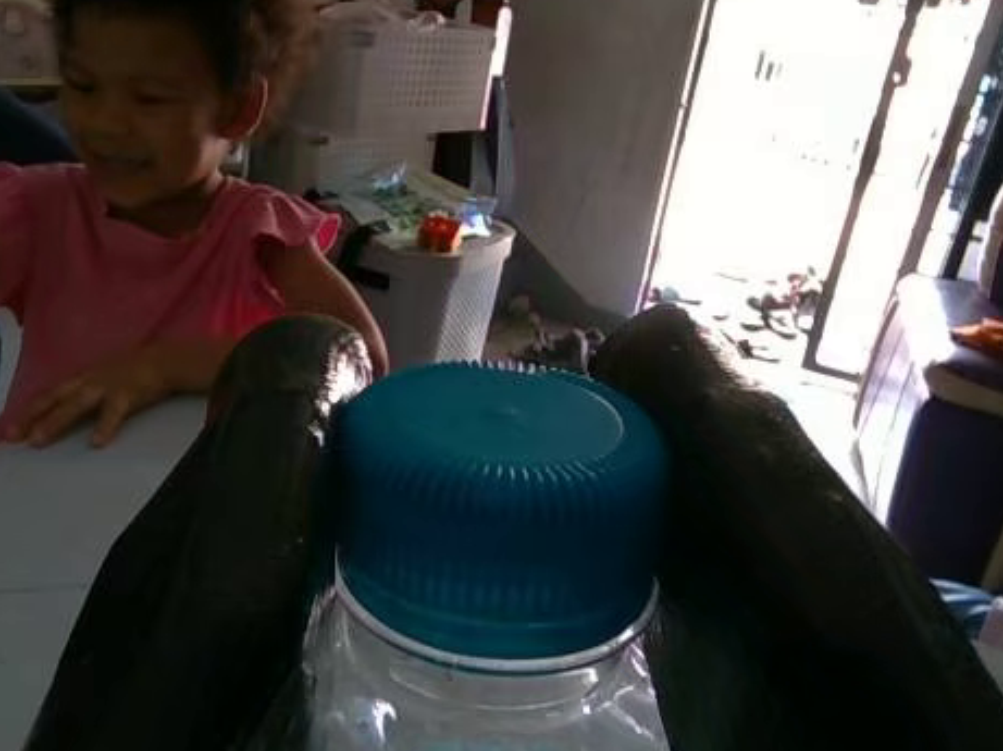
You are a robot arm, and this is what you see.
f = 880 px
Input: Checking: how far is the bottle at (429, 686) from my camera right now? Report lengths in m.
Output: 0.07
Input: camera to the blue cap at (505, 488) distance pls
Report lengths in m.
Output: 0.07
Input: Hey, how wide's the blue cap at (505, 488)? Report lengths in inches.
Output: 1
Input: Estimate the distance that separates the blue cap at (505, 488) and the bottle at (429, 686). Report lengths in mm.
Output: 22
